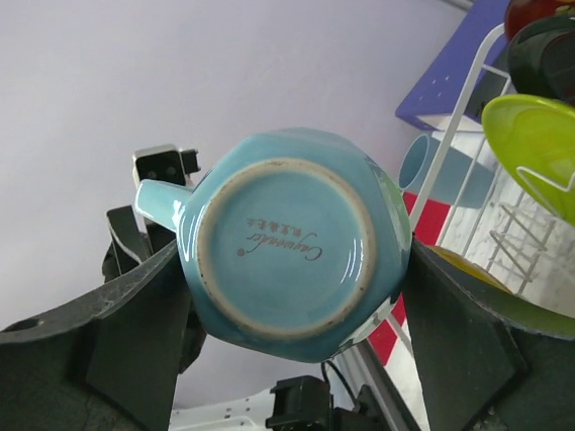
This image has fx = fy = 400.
The width across the light-blue mug at x=293, y=233 works out to 6 cm.
The camera depth at the light-blue mug at x=293, y=233 is 10 cm.
